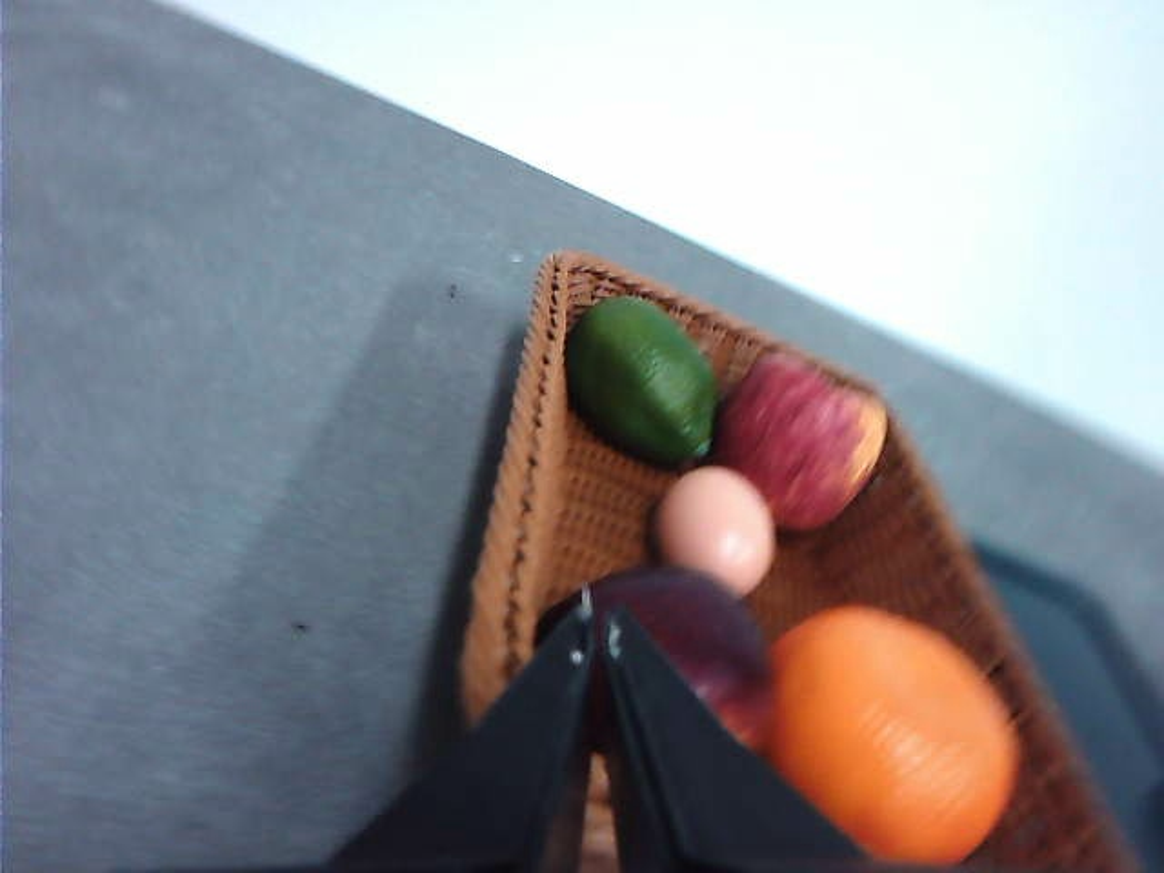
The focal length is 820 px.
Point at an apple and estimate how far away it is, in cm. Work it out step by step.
Position in the image: (801, 437)
Endpoints: (722, 410), (869, 483)
Size in the image = √((869 - 722)² + (483 - 410)²) = 164 px
Physical size ≈ 7.1 cm
Depth = focal length × physical size / size in the image = 820 × 7.1 / 164 = 35.5 cm
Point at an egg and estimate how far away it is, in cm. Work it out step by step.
Position in the image: (715, 528)
Endpoints: (662, 500), (773, 551)
Size in the image = √((773 - 662)² + (551 - 500)²) = 122 px
Physical size ≈ 4.5 cm
Depth = focal length × physical size / size in the image = 820 × 4.5 / 122 = 30.2 cm
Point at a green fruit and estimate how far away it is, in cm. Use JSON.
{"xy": [642, 379], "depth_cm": 35.3}
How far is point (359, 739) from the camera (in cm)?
22.5
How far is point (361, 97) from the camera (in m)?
0.628
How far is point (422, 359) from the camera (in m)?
0.385
